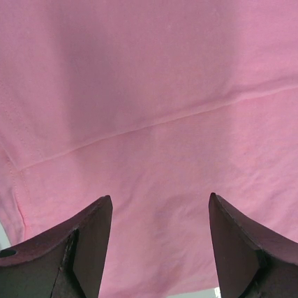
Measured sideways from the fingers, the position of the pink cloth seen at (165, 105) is 4mm to the right.
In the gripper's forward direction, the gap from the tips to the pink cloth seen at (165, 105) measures 77mm.
